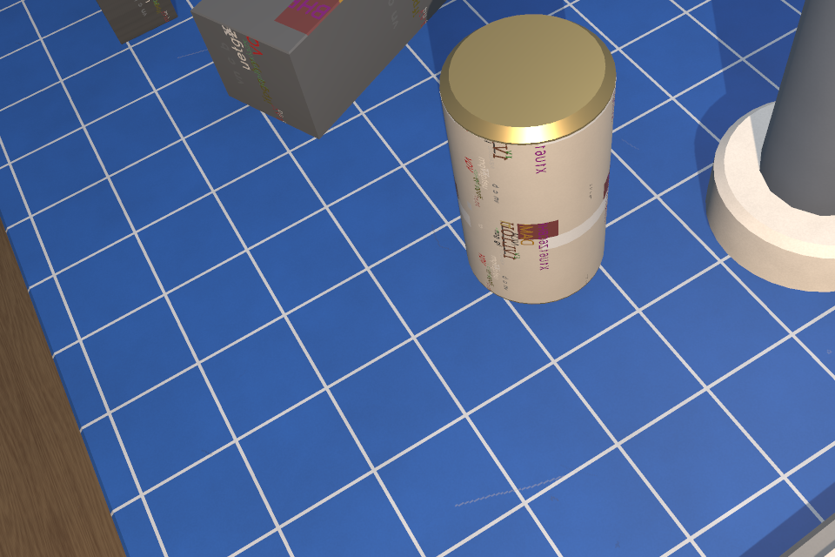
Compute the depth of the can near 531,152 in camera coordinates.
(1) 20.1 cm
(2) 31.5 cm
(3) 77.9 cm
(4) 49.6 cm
2
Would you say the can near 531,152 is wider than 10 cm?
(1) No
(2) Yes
1
